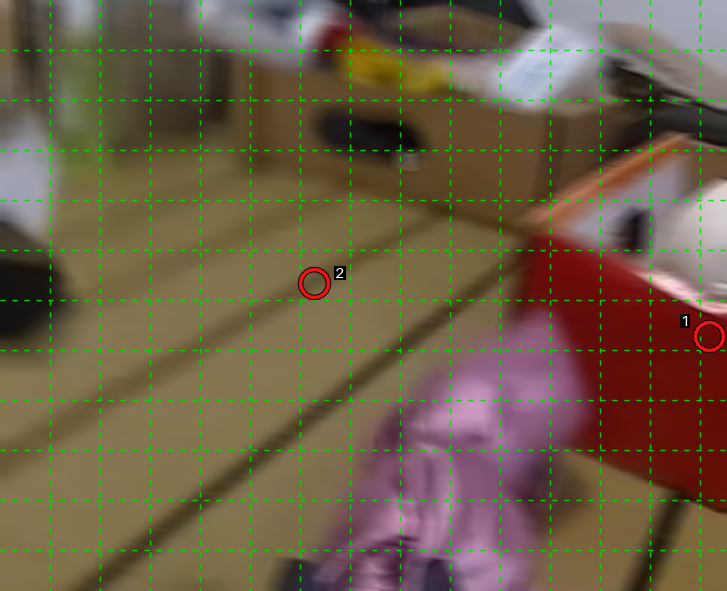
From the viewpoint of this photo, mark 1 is 23.3 cm away.
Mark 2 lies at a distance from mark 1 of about 18.9 cm.
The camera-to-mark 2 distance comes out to 37.5 cm.
